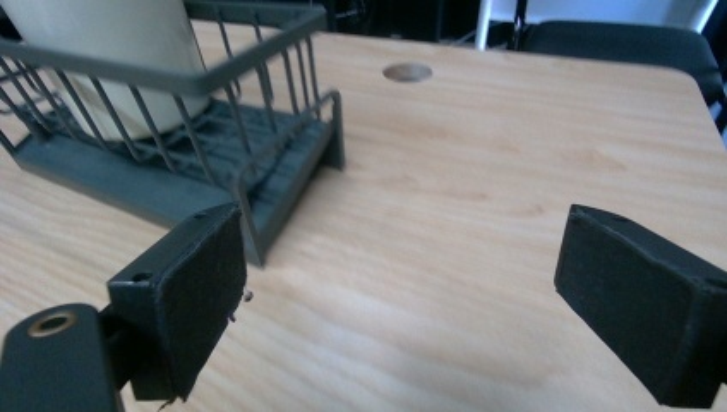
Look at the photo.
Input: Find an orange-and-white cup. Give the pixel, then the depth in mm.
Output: not in this picture
